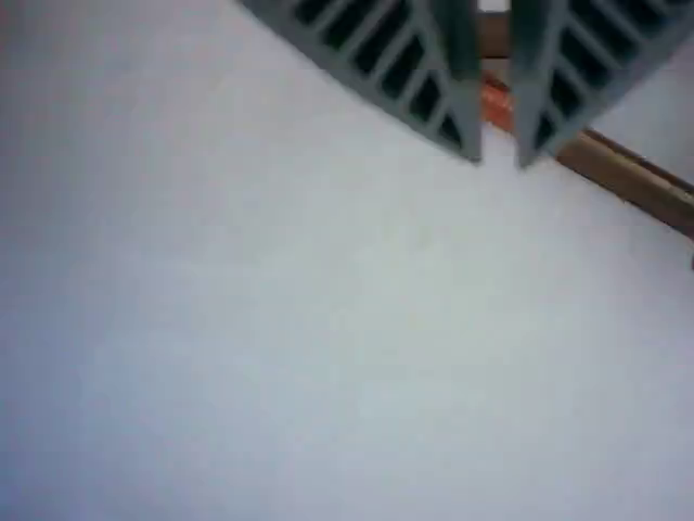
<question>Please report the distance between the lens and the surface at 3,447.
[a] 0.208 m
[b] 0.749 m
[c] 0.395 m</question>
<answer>a</answer>
